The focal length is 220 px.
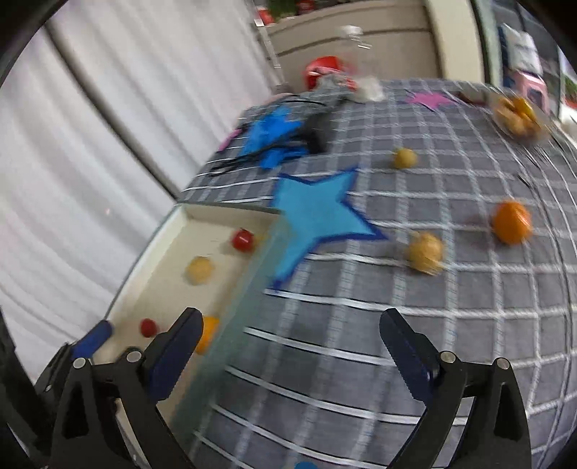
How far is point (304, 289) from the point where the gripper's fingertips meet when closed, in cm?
5.4

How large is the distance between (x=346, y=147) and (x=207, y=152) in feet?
2.306

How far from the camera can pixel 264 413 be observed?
0.431 ft

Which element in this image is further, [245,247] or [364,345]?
[245,247]

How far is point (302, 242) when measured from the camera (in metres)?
0.211

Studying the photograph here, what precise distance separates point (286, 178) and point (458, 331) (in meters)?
0.255

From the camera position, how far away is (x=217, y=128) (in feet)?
2.678

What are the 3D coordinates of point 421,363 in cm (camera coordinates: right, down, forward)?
(4.8, 4.3, 6.4)

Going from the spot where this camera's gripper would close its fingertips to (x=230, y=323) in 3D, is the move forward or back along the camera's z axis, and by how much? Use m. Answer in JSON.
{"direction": "forward", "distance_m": 0.033}

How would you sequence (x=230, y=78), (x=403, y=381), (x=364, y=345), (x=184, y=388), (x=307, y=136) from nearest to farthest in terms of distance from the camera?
1. (x=403, y=381)
2. (x=364, y=345)
3. (x=184, y=388)
4. (x=307, y=136)
5. (x=230, y=78)

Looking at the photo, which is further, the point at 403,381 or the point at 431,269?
the point at 431,269

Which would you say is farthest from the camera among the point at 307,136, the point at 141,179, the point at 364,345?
the point at 141,179

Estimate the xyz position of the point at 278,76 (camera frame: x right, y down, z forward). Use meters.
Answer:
(-0.081, -1.143, 1.178)

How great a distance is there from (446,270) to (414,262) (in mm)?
30

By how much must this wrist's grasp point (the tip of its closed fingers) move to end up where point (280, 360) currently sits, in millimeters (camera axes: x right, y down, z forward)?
(-9, 50, 25)

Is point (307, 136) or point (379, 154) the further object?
point (307, 136)

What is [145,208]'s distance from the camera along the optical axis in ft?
1.945

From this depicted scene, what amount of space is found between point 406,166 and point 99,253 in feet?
2.427

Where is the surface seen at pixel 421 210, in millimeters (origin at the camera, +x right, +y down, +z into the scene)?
(119, -33, 177)

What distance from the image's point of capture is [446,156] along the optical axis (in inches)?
7.76

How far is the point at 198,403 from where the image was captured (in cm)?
14.0

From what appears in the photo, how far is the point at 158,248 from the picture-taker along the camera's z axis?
0.951ft

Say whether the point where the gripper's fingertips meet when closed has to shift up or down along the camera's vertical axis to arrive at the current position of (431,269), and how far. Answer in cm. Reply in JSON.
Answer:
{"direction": "up", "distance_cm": 2.0}

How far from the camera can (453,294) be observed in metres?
0.127

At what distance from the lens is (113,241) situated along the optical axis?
510 mm

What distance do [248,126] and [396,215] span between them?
0.409 meters
